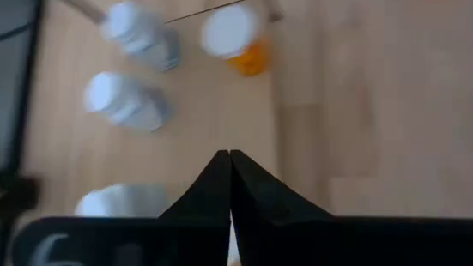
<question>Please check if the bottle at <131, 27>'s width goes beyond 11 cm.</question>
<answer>Nope</answer>
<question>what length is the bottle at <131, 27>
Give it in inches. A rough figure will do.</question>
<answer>4</answer>
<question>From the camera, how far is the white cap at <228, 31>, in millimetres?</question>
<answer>238</answer>
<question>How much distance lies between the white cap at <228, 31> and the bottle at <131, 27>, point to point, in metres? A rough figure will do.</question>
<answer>0.10</answer>
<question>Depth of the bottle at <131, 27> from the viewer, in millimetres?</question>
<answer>266</answer>
